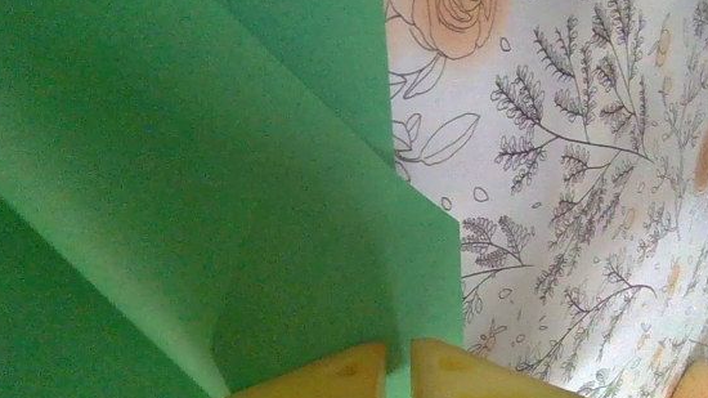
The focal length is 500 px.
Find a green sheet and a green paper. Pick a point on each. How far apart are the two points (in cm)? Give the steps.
Green sheet: pixel (171, 160), depth ≈ 6.1 cm
Green paper: pixel (74, 393), depth ≈ 6.2 cm
Offset across the image ≈ 3.2 cm
Depth offset = 6.2 − 6.1 = 0.1 cm
Total distance = √(offset across the image² + depth offset²) = √(3.2² + 0.1²) = 3.2 cm
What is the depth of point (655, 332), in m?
0.269
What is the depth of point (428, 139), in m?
0.109
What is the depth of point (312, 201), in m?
0.075
